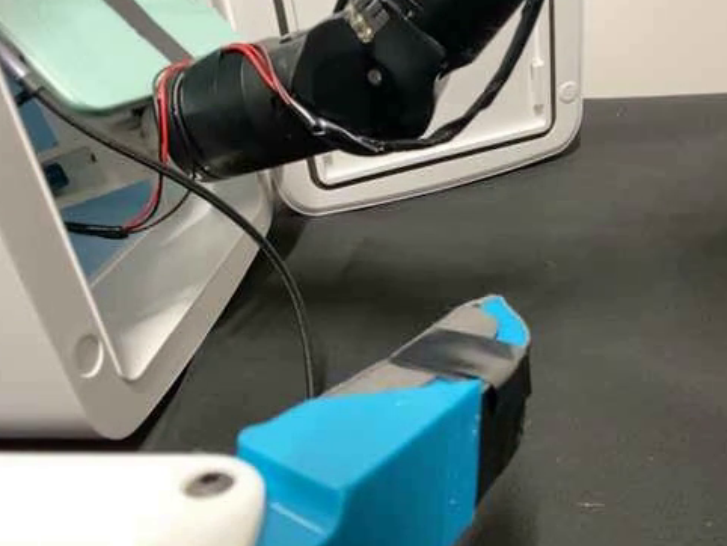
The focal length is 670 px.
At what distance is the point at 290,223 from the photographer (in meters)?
0.523

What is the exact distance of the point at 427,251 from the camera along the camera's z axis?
44.9 cm

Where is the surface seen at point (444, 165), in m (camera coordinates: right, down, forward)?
(0.063, -0.084, 0.520)

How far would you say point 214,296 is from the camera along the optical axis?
0.409m

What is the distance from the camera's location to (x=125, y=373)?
327 millimetres

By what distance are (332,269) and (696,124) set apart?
34.4cm

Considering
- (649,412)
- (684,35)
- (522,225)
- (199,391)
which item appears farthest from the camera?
(684,35)

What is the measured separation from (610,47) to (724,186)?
0.729 feet

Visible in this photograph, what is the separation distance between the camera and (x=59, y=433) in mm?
303

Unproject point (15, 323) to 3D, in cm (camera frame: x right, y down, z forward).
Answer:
(-13.3, 1.9, 27.0)

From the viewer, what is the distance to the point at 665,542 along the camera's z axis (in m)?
0.237

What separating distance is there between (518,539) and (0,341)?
212mm

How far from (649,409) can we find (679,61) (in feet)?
1.422

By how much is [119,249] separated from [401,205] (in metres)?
0.203

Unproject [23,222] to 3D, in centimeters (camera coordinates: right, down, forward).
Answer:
(-12.7, -1.9, 26.1)

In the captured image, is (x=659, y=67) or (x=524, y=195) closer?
(x=524, y=195)

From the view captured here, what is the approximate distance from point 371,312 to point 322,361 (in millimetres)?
48

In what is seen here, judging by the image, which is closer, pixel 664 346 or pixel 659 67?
pixel 664 346

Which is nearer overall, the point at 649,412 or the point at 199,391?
the point at 649,412

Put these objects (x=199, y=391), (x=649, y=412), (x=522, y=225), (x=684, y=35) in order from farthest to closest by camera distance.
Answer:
(x=684, y=35)
(x=522, y=225)
(x=199, y=391)
(x=649, y=412)

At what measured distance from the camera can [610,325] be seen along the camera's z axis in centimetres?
34.6

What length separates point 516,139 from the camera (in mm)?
531

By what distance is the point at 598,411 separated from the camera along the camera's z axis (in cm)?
29.6
